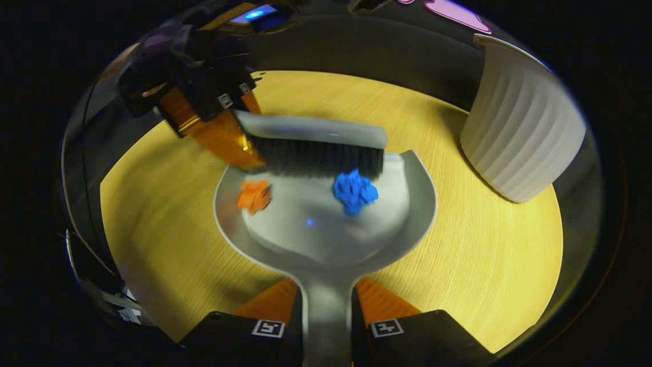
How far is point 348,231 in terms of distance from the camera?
0.153m

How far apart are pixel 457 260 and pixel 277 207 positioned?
19.8cm

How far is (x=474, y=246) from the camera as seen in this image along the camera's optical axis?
0.145 m

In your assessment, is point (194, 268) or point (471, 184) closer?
point (194, 268)

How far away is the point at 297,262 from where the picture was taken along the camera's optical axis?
0.133 metres

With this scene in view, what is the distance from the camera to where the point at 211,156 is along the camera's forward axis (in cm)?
25.0

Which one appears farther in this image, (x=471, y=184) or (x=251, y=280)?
(x=471, y=184)

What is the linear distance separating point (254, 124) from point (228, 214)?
0.091 metres

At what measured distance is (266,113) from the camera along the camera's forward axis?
0.314 metres

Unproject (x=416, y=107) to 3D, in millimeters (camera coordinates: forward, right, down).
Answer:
(324, 189, -186)

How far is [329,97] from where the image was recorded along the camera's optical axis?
343mm

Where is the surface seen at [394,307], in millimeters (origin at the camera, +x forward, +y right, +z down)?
(76, 39, 78)

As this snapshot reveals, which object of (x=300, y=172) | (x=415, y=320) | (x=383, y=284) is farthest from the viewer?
(x=300, y=172)

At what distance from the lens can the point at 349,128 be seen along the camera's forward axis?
0.473 ft

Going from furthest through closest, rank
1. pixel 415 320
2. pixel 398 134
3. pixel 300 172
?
pixel 398 134 → pixel 300 172 → pixel 415 320

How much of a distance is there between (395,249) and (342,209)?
6.4 cm

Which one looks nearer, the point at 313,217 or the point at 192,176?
the point at 313,217

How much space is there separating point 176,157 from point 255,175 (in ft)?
0.752

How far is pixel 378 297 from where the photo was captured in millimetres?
88

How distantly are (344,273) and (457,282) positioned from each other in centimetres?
12.8

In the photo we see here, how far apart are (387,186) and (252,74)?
2.252ft

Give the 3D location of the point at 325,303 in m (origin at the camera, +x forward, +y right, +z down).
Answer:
(0.087, -0.001, 0.080)

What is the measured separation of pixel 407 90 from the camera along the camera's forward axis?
1.263 ft
